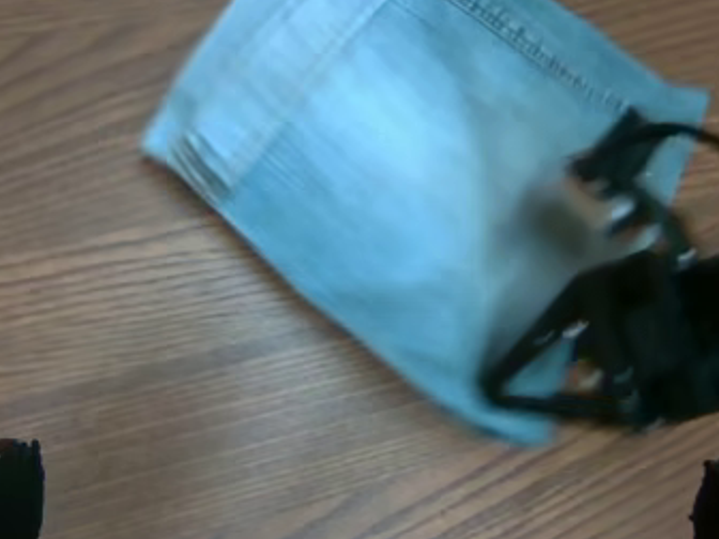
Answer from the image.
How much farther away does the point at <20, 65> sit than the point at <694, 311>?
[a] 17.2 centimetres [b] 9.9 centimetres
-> [b]
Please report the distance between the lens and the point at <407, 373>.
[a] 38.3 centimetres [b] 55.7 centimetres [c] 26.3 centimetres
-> [a]
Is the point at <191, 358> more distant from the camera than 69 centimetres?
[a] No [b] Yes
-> [a]
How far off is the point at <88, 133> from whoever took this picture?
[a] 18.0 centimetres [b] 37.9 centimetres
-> [b]
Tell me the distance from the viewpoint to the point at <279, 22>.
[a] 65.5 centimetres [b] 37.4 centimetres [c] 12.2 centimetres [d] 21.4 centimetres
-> [b]
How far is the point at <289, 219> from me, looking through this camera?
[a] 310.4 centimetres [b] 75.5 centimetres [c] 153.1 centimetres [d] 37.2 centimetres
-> [d]
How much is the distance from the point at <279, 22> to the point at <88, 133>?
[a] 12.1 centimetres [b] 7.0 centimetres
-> [a]
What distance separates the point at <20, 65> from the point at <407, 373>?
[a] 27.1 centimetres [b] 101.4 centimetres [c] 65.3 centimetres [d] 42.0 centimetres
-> [a]
